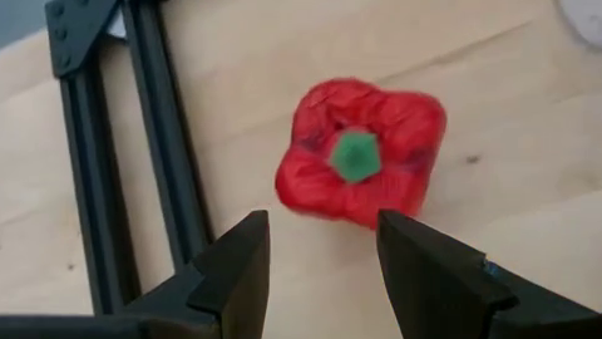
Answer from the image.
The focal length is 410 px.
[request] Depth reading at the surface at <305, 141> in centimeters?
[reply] about 17.0 cm
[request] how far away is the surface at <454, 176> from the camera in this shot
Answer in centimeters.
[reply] about 21.8 cm
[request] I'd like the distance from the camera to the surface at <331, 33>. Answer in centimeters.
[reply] about 24.9 cm
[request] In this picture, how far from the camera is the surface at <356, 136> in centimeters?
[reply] about 16.3 cm
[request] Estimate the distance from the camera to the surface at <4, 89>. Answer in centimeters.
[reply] about 30.0 cm
